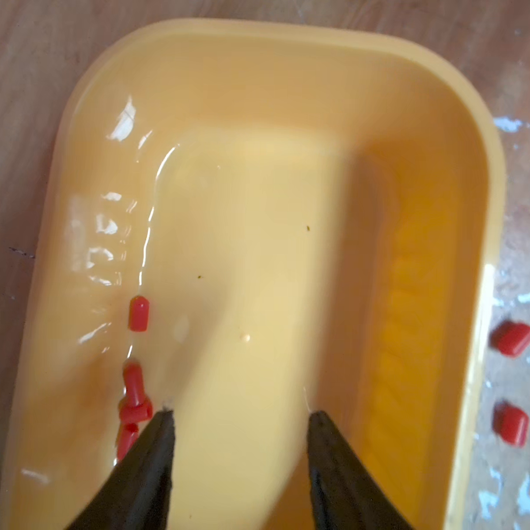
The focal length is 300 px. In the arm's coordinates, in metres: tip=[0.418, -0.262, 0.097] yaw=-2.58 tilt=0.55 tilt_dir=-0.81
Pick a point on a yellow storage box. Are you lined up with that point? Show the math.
Yellow storage box: pixel (418, 274)
Going straight down, the gripper lands at: (250, 361)
Error right in the image ≈ 0.080 m
Error up in the image ≈ 0.046 m
Image right, in the arm's axes = (cos(yaw), sin(yaw)) = (cos(-2.58), sin(-2.58)) = (-0.846, -0.533)
Image up, in the arm's axes = (-sin(yaw), cos(yaw)) = (0.533, -0.846)
Move = error right × image right + error up × image up = 0.080 × (-0.846, -0.533) + 0.046 × (0.533, -0.846) = (-0.043, -0.082) m
New position = tip + move = (0.418, -0.262) + (-0.043, -0.082) = (0.375, -0.344) m
Distance to move = √((-0.043)² + (-0.082)²) = 0.093 m
Lined up (within 0.02 m)? 0.093 ≥ 0.02, so no
